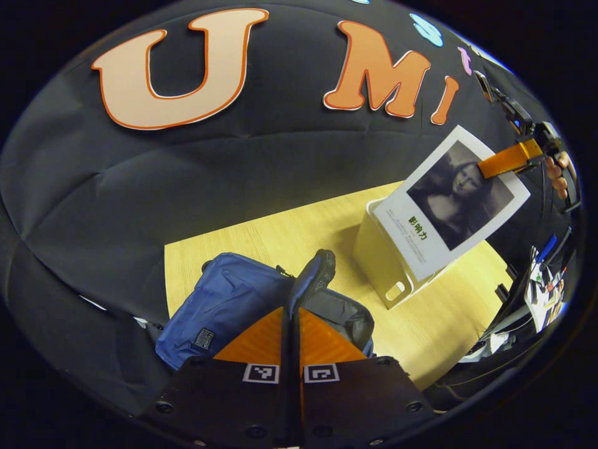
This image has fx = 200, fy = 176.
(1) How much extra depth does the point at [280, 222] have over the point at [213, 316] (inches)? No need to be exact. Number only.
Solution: 13
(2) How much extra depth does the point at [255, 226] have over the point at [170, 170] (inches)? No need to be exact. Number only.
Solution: 11
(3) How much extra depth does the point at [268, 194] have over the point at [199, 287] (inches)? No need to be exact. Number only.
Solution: 9
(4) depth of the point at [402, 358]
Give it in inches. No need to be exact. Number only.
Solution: 14
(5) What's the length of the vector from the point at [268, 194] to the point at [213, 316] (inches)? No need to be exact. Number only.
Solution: 16
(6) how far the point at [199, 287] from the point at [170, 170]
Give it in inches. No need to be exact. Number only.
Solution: 12
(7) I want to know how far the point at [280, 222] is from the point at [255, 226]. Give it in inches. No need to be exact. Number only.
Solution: 3
